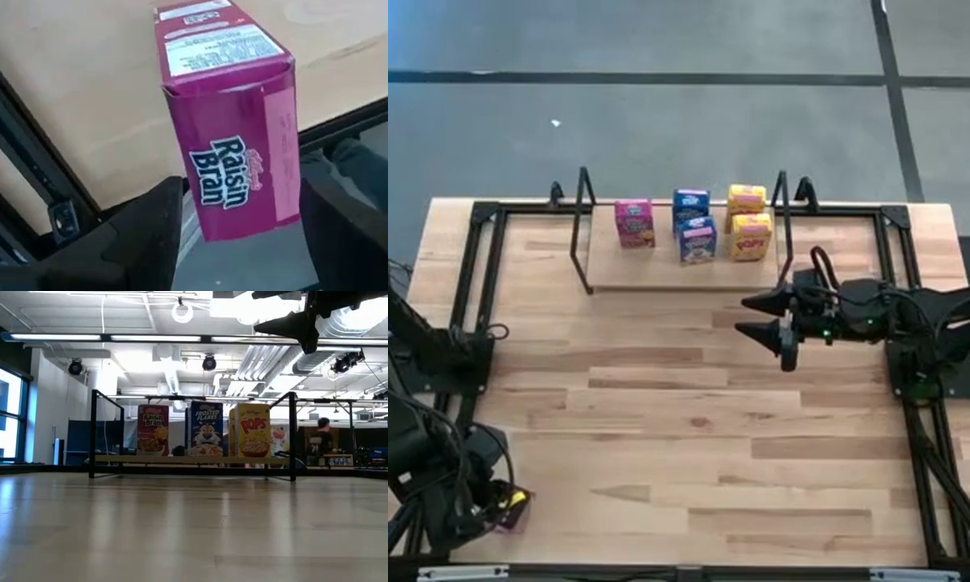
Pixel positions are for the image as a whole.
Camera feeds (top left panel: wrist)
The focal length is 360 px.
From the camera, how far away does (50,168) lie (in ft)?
0.84

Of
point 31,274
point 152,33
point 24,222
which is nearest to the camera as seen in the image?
point 31,274

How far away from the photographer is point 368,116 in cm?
27.9

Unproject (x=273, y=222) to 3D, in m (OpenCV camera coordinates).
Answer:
(0.033, 0.032, 0.148)

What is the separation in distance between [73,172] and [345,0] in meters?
0.23

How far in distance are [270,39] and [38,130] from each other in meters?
0.18

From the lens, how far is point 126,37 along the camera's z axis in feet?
0.74

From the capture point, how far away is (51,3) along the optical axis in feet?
0.69

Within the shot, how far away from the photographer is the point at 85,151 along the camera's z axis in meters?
0.27

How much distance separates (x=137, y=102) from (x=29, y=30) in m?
0.08

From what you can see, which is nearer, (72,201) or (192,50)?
(192,50)

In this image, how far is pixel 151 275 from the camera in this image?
0.240 feet

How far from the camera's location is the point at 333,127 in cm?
28.0

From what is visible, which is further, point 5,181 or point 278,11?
point 5,181

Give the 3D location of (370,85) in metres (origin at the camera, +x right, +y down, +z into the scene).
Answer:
(0.134, -0.046, 0.264)

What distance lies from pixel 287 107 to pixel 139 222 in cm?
7.1

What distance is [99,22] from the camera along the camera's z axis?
21.8cm
